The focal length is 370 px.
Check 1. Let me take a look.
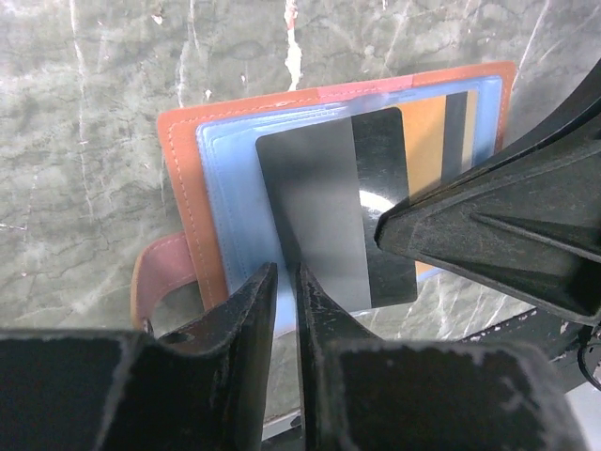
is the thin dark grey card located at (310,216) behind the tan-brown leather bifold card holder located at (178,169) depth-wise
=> Yes.
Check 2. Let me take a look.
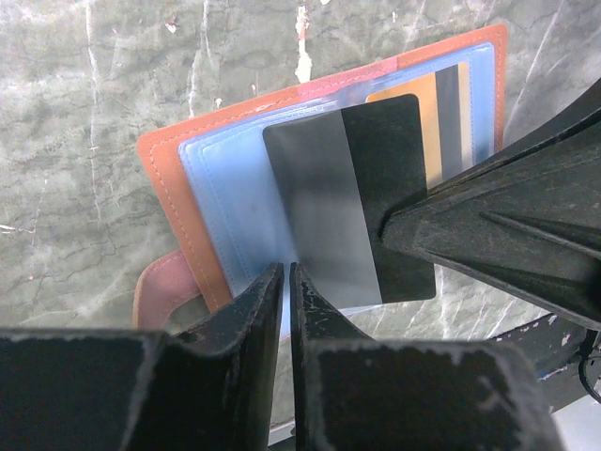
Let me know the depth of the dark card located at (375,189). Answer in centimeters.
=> 13.9
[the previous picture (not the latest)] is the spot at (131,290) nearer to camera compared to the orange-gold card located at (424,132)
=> Yes.
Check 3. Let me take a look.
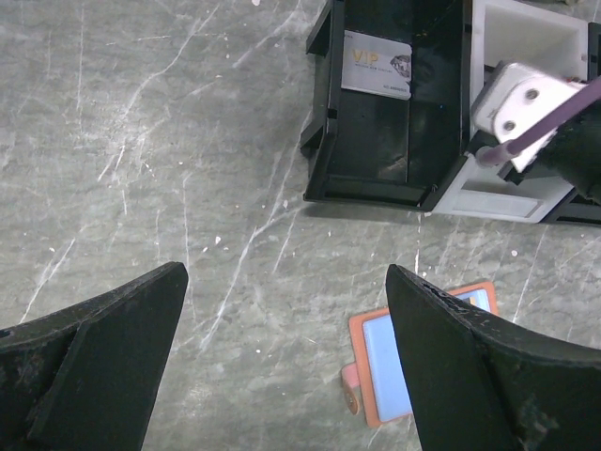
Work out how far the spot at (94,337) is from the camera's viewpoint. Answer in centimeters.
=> 8.3
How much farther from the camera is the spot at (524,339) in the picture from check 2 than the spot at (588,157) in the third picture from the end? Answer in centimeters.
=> 15.3
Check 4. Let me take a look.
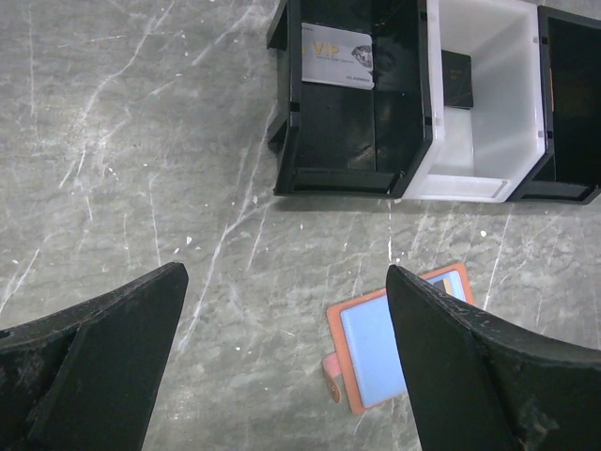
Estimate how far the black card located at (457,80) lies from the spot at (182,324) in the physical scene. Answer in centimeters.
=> 37.2
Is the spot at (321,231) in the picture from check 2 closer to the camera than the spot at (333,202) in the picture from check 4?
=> Yes.
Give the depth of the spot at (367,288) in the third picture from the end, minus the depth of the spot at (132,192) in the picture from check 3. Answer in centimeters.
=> -13.7
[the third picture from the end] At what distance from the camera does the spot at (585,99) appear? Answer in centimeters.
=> 12.4
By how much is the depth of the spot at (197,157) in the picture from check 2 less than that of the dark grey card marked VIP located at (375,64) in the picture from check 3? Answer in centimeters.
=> 22.8
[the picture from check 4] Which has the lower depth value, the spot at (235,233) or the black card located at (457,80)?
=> spot at (235,233)
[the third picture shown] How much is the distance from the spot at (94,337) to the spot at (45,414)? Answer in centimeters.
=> 1.8
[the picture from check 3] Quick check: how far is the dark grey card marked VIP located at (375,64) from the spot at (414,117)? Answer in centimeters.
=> 6.3
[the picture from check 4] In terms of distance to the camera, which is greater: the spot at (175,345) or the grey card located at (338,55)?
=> grey card located at (338,55)
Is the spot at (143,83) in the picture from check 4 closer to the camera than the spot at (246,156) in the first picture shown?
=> No.
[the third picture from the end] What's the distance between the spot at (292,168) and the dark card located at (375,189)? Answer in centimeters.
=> 3.2
